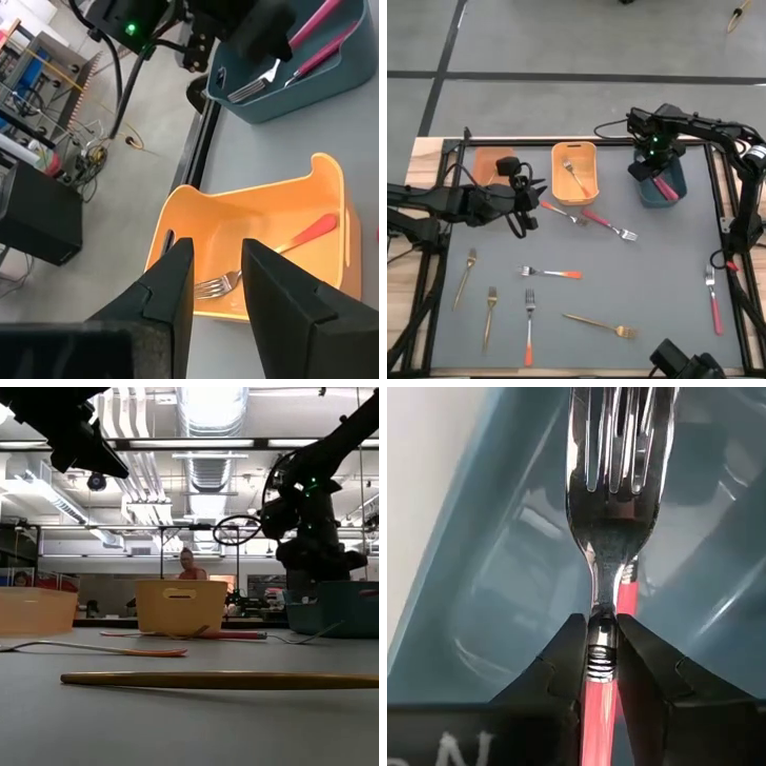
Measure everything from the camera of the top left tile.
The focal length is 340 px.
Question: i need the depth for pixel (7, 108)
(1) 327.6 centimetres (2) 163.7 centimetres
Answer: 1

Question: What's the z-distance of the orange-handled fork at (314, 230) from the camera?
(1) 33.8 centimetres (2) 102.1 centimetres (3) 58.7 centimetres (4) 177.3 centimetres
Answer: 1

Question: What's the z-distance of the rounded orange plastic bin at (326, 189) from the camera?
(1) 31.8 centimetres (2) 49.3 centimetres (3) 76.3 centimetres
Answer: 1

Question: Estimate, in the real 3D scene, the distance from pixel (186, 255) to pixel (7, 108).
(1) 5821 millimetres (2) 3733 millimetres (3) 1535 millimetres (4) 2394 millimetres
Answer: 2

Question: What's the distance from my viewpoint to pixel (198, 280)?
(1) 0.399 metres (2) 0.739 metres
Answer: 1

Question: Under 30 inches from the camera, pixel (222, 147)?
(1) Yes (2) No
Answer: 1

